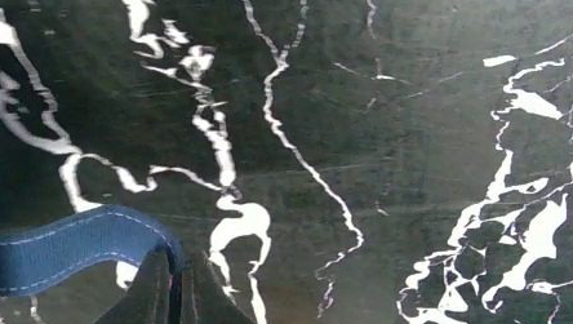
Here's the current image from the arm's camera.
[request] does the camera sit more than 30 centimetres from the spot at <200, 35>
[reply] nope
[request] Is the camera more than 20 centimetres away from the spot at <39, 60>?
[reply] nope
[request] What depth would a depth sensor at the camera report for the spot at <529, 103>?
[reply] about 15.0 centimetres
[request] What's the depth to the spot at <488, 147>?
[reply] about 15.9 centimetres
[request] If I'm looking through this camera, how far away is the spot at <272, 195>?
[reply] about 17.3 centimetres
